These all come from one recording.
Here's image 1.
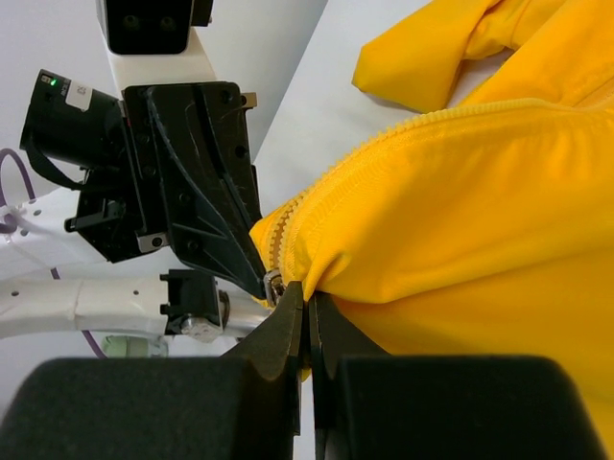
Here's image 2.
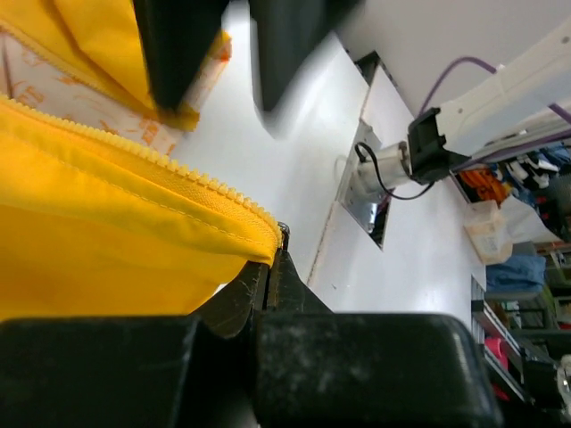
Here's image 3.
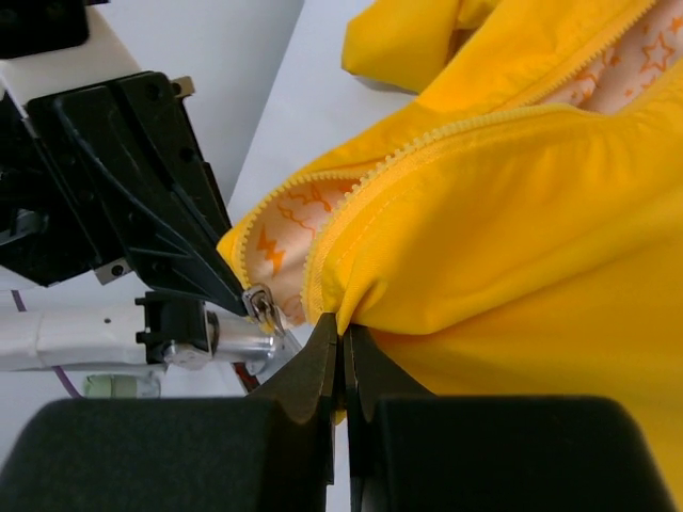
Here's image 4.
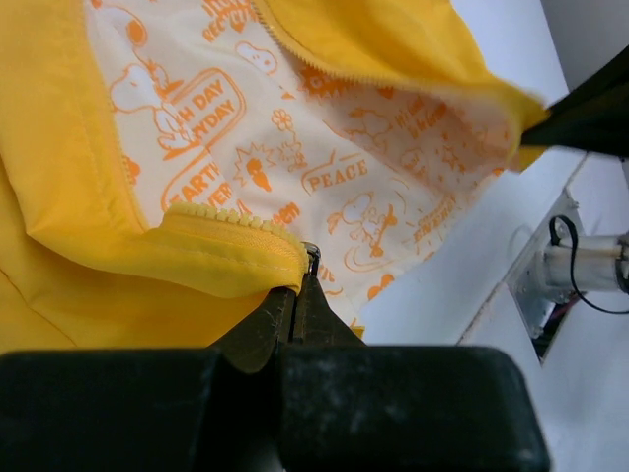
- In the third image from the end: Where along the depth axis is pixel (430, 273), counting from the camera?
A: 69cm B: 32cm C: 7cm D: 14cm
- A
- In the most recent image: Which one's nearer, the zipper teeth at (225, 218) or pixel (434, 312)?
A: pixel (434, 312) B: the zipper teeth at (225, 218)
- B
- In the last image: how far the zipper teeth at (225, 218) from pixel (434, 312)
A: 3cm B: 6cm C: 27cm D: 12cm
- C
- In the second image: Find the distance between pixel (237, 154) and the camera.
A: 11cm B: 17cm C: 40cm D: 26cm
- C
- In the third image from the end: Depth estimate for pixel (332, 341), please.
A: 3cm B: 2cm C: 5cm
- A
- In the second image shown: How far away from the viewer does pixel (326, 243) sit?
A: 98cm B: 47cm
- B
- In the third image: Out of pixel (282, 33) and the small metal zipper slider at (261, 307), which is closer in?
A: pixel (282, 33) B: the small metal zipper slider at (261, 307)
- B
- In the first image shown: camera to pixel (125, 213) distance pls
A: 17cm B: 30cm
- B
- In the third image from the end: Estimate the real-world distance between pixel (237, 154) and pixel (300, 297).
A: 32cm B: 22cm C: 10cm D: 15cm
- A
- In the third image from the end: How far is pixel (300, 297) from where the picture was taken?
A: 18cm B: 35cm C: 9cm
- C
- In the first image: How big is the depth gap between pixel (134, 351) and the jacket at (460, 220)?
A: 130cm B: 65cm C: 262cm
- B
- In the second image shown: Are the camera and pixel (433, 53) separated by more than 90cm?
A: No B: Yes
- A
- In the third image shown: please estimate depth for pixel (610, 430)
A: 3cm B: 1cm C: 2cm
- A
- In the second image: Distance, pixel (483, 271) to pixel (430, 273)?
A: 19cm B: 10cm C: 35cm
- C
